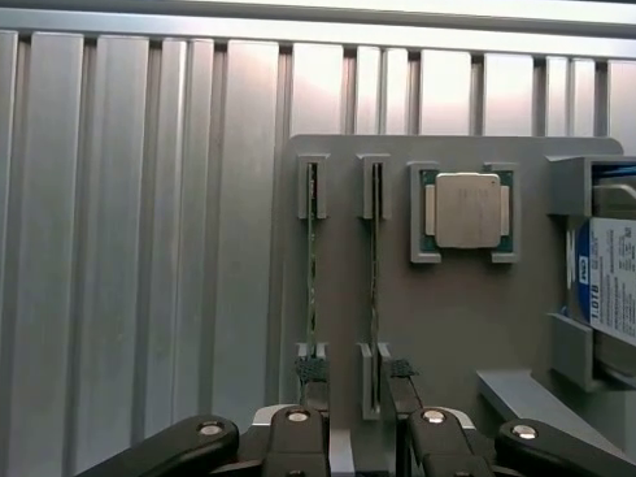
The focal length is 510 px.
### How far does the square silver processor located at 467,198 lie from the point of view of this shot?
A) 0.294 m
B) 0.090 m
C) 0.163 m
A) 0.294 m

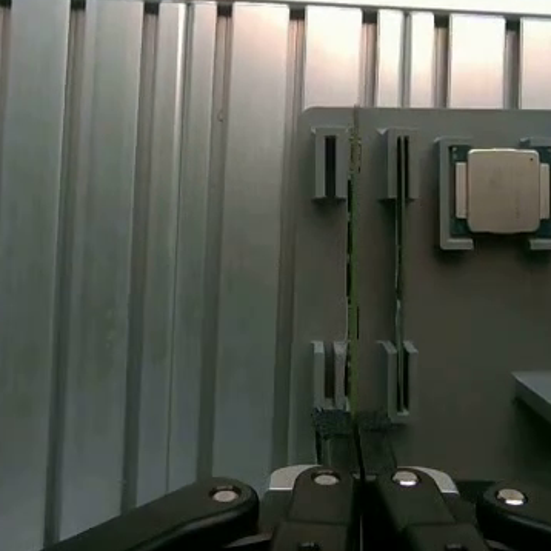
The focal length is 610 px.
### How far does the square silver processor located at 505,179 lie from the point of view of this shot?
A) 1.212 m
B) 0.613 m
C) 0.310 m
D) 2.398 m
C) 0.310 m

